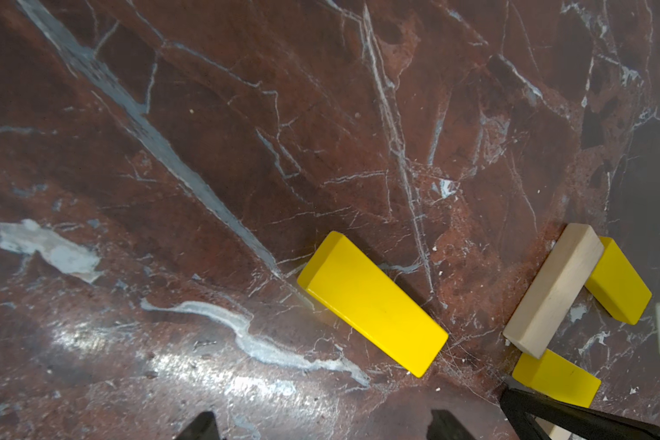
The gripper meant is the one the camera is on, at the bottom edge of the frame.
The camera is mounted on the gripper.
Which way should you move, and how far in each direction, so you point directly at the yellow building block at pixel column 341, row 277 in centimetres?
0.8 cm to the right and 1.9 cm up
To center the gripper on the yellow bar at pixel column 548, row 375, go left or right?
right
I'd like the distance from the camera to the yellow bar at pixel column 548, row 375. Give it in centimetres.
about 21.6 cm
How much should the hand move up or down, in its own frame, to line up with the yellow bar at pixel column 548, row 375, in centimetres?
8.0 cm down
